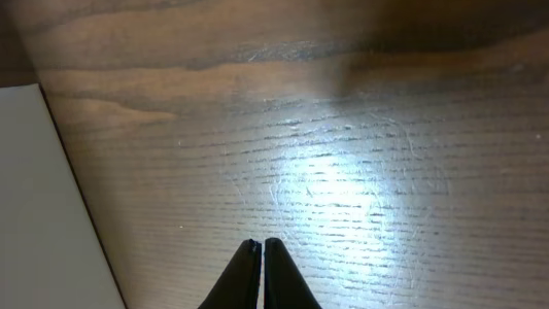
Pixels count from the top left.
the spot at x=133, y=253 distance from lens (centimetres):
21
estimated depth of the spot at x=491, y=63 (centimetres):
10
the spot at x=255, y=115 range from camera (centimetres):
14
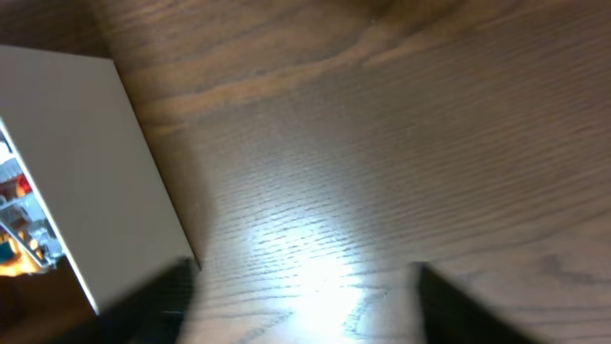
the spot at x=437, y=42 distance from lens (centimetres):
21
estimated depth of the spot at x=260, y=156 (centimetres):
24
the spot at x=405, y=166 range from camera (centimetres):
23
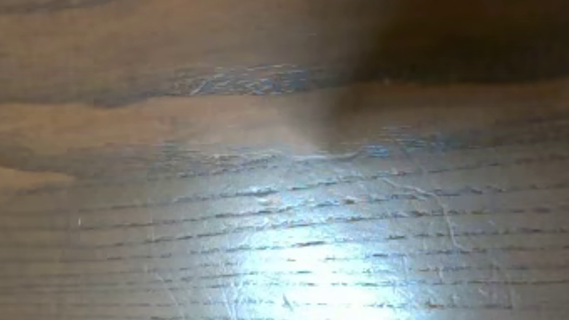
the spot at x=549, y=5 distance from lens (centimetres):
11
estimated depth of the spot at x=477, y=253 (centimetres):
13
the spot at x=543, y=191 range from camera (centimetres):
12
